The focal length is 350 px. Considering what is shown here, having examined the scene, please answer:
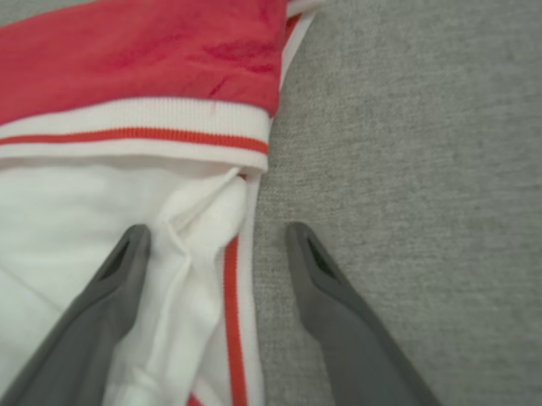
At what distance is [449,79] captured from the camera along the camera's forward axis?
105 mm

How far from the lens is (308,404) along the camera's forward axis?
76 mm

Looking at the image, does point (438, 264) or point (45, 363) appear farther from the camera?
point (438, 264)

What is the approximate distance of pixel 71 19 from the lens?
0.128 meters

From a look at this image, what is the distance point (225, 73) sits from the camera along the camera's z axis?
0.330 feet

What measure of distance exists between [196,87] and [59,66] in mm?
62

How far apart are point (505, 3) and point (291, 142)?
7.9 cm

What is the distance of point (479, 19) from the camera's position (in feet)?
0.375

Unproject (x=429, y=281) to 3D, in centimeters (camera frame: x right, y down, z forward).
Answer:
(3.4, 1.7, 8.2)

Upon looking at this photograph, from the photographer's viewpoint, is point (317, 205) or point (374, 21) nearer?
point (317, 205)

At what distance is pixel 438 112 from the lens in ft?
0.331

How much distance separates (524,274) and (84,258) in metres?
0.108

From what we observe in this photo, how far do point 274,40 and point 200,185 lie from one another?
1.94 inches

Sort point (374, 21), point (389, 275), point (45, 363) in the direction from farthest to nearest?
point (374, 21) → point (389, 275) → point (45, 363)

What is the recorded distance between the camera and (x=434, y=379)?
75mm

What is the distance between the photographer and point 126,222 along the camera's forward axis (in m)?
0.098

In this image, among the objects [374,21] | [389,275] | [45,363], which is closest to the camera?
[45,363]

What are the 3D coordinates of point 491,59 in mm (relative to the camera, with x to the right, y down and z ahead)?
(60, -40, 107)

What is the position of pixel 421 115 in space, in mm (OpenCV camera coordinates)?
(39, -23, 101)

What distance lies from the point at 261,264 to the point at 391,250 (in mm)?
30

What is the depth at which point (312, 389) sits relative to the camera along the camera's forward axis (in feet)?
0.253

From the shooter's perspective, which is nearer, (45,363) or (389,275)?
(45,363)

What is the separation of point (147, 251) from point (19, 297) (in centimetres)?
4.1
